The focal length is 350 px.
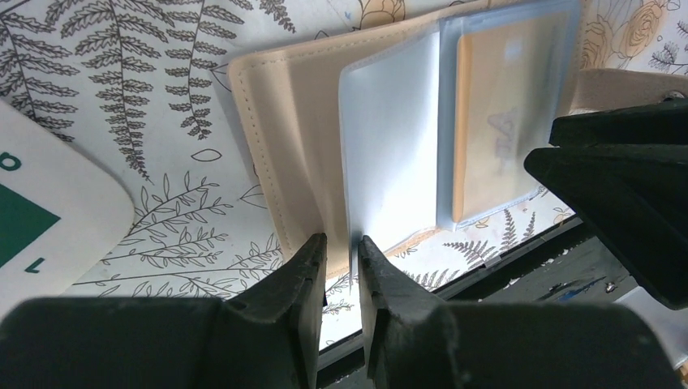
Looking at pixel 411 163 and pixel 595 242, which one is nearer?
pixel 411 163

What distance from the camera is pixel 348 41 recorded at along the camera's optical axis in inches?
4.61

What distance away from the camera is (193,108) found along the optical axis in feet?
0.357

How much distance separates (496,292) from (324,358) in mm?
128

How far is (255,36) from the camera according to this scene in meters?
0.107

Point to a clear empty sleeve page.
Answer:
(390,146)

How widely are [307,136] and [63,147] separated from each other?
2.86 inches

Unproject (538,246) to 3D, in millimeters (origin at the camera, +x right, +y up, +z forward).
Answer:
(138, -35, 248)

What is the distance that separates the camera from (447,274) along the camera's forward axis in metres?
0.208

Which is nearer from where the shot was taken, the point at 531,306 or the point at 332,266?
the point at 531,306

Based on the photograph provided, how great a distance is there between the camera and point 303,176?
13.2 cm

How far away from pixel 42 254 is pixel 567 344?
0.140m

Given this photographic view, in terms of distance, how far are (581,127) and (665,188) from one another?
0.049m

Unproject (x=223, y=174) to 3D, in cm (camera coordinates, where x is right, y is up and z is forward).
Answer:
(-4.3, 0.8, 12.3)

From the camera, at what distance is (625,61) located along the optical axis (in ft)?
0.606

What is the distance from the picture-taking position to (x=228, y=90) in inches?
4.36

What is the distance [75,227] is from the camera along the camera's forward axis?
0.358 ft

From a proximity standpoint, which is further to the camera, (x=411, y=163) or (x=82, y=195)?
(x=411, y=163)
